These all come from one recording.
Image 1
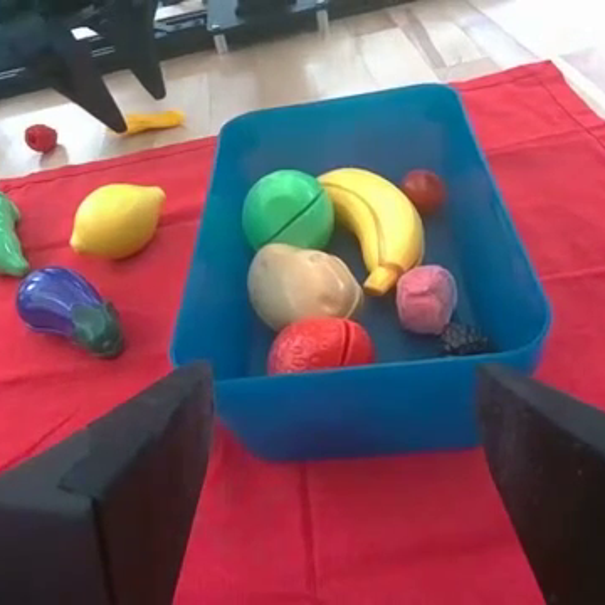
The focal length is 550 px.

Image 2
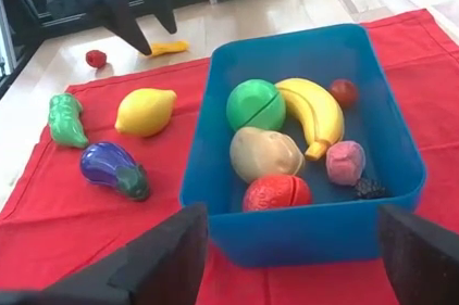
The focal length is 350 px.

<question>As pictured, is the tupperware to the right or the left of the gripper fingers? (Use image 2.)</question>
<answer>Right.</answer>
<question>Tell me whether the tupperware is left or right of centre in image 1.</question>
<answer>Right.</answer>
